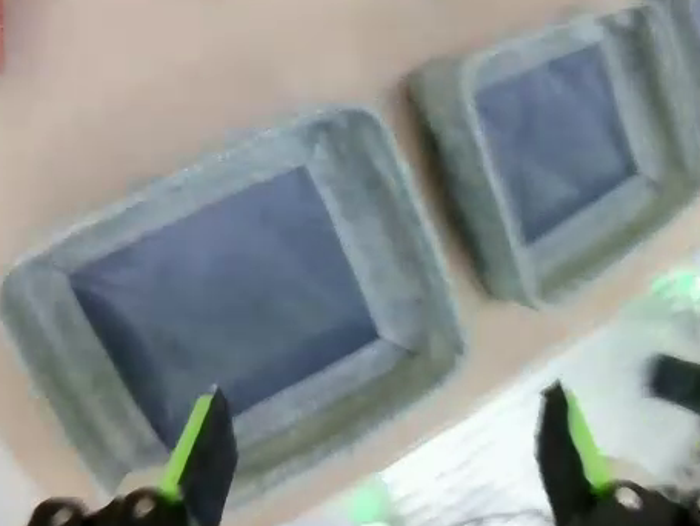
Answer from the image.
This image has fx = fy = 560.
Quick one: the spot at pixel (113, 219) or the spot at pixel (348, 346), which is farther out from the camera?
A) the spot at pixel (348, 346)
B) the spot at pixel (113, 219)
A) the spot at pixel (348, 346)
how about the spot at pixel (165, 522), is it farther than 4 cm from the camera
A) Yes
B) No
A) Yes
How far is the spot at pixel (251, 366) to the spot at pixel (125, 328)?
A) 5.6 cm
B) 3.0 cm
C) 10.4 cm
C) 10.4 cm
Depth of the spot at pixel (683, 239) from the viewer?
A) 24.4 cm
B) 61.1 cm
C) 38.6 cm
B) 61.1 cm
So how far away from us is the spot at pixel (251, 366) in this picture?
A) 43.5 cm
B) 83.0 cm
A) 43.5 cm
Tell me how far into the scene the spot at pixel (125, 328) sits, measured from the camera.
A) 15.4 cm
B) 24.8 cm
C) 9.6 cm
D) 39.7 cm
D) 39.7 cm
distance from the spot at pixel (348, 346) to the spot at pixel (165, 522)?
A) 132.3 cm
B) 56.6 cm
C) 86.5 cm
D) 37.0 cm
D) 37.0 cm
Range to the spot at pixel (80, 196)?
A) 63.8 cm
B) 37.9 cm
C) 13.4 cm
D) 22.5 cm
B) 37.9 cm
